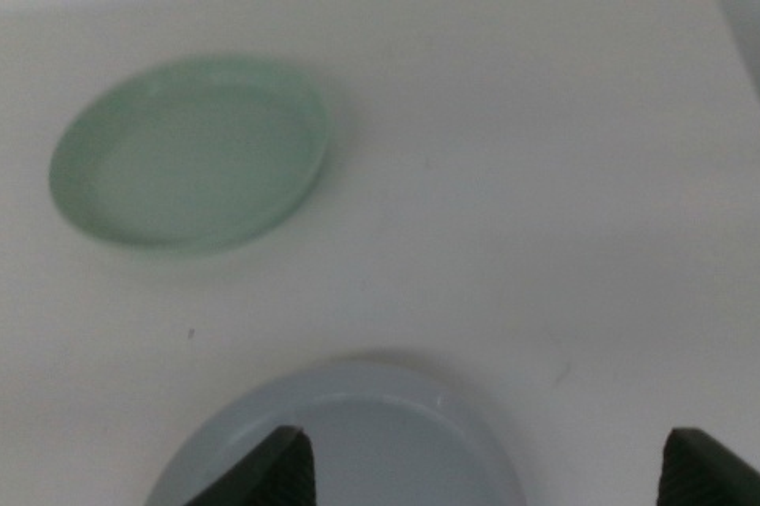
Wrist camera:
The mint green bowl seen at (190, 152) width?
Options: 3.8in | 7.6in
7.6in
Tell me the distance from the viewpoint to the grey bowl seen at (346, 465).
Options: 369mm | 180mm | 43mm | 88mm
369mm
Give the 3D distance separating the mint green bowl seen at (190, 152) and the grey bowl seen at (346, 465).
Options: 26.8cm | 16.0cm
26.8cm
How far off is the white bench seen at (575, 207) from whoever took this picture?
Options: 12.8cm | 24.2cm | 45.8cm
45.8cm
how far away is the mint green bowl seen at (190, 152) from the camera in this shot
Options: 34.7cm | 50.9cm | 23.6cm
50.9cm
